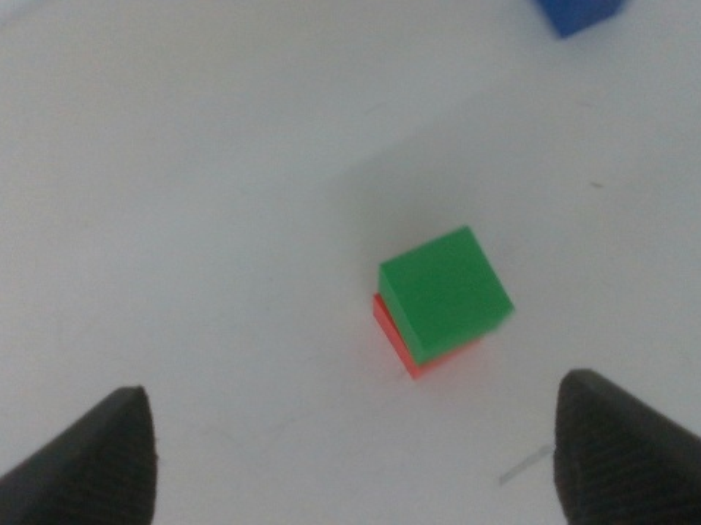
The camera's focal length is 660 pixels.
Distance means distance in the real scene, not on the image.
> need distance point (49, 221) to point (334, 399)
22.7 centimeters
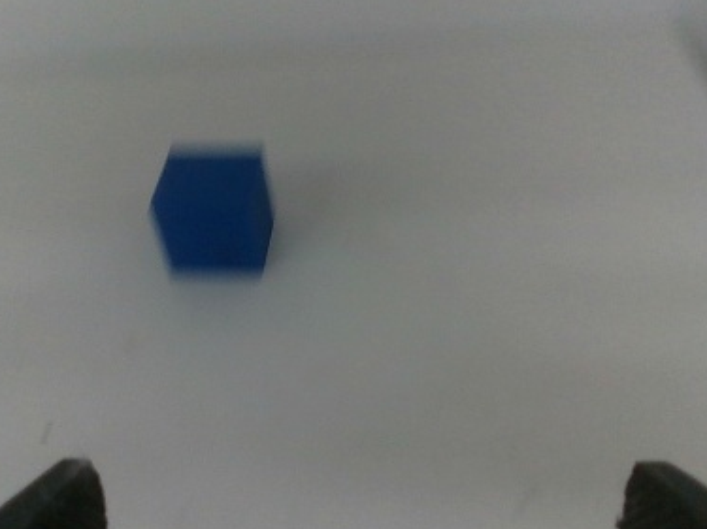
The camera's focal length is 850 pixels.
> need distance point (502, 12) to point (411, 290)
27.3 centimeters
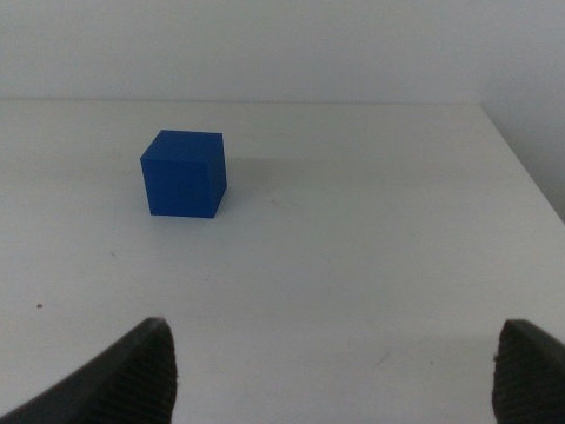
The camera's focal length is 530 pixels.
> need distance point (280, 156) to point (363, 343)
25.1 centimeters
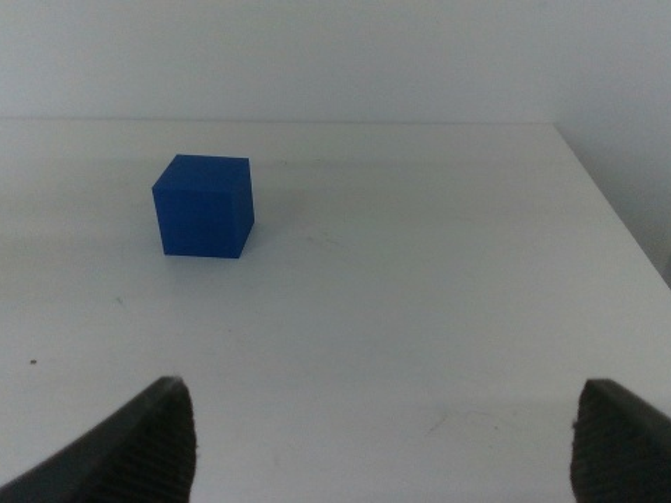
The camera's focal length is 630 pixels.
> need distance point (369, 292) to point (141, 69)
36.3 centimeters
